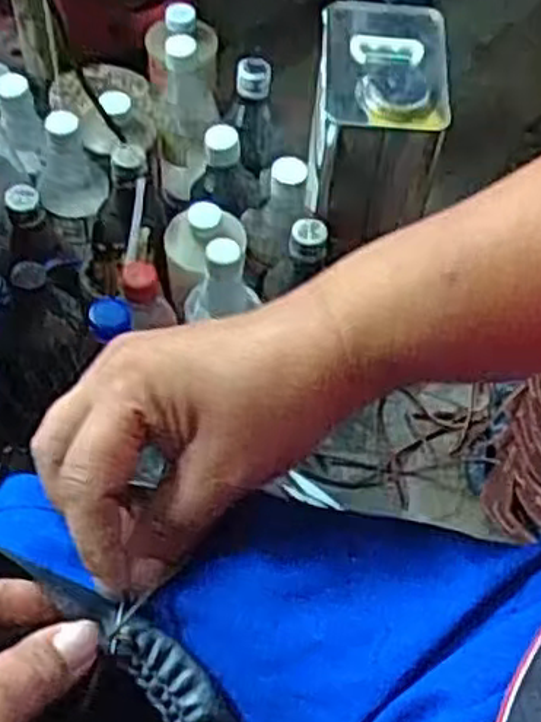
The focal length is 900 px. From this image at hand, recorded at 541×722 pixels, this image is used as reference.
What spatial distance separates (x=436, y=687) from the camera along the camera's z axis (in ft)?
0.958

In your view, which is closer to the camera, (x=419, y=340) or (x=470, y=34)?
(x=419, y=340)

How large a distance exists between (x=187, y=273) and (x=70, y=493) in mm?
564

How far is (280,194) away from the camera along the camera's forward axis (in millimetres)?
828

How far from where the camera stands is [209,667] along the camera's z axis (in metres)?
0.301

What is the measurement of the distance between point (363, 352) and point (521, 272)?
5.7 cm

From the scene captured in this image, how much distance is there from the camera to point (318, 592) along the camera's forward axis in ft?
1.041

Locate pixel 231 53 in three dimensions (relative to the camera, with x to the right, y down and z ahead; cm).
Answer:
(-5.0, -37.5, 125.1)

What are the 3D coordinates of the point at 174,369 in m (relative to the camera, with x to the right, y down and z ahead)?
(-0.032, 0.004, 0.304)

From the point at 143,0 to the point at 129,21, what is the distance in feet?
0.112

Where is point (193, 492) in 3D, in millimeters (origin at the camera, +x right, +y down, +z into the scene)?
(-27, 46, 309)

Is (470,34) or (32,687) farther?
(470,34)

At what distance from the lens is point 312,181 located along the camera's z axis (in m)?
0.881

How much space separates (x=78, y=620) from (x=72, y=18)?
0.967 metres

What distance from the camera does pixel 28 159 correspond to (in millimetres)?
886

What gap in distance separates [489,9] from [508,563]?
1.091 metres

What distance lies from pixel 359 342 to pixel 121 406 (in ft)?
0.271

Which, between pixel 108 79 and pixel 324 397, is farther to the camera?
pixel 108 79

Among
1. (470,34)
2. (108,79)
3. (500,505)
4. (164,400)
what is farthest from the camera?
(470,34)

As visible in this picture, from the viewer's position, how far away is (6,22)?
1147mm

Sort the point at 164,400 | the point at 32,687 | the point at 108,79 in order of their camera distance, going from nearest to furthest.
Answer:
the point at 32,687 < the point at 164,400 < the point at 108,79

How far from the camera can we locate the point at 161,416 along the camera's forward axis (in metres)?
0.302

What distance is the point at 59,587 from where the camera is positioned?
0.989 feet
